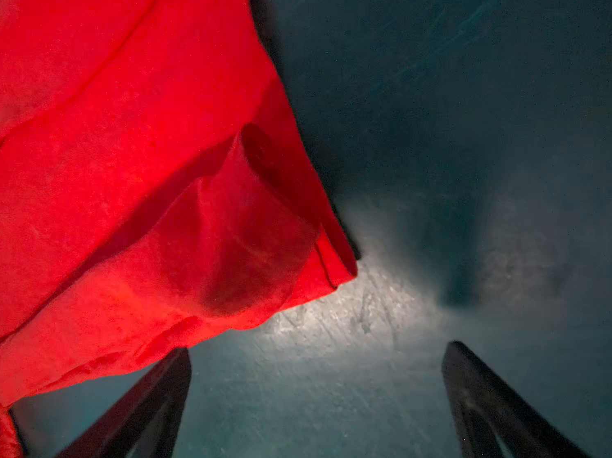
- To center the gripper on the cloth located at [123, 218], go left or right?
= left
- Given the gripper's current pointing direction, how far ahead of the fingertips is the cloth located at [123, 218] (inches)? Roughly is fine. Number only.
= 3
